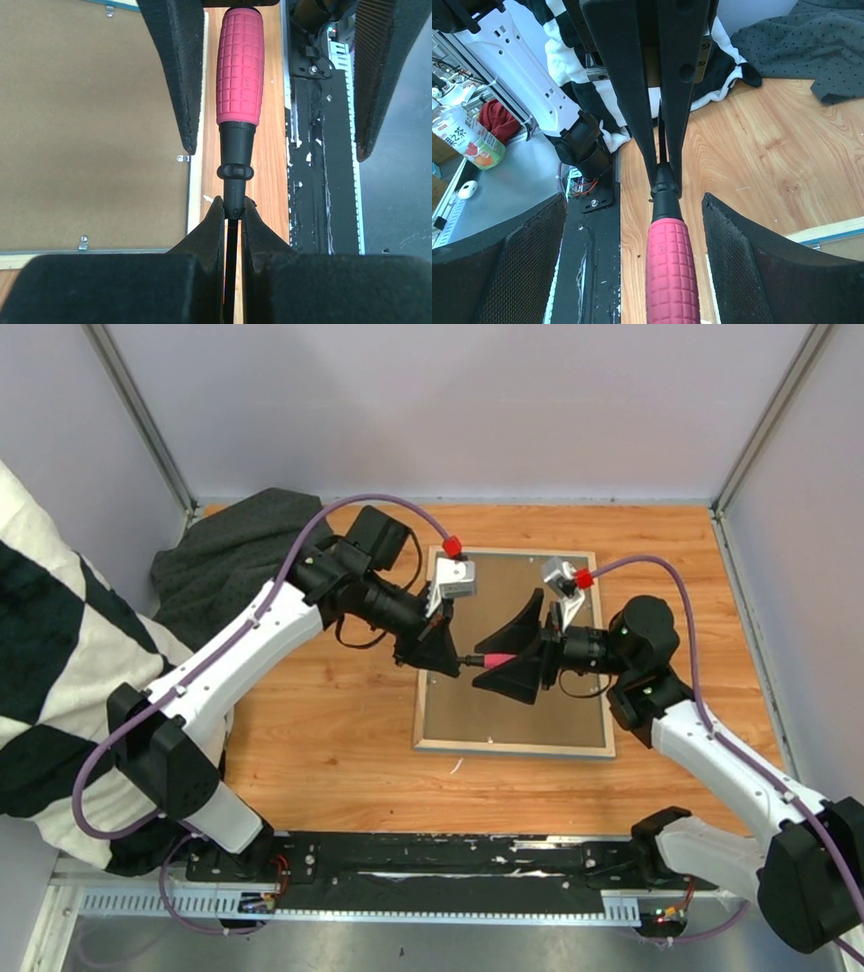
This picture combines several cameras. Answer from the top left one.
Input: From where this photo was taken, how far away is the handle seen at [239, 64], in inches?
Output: 4.8 in
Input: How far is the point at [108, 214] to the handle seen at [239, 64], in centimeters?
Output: 28.1 cm
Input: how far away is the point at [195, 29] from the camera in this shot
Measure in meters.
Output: 0.123 m
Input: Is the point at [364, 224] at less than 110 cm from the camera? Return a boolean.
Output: true
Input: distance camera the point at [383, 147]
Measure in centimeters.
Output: 47.2 cm
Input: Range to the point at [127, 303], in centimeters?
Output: 3.2 cm
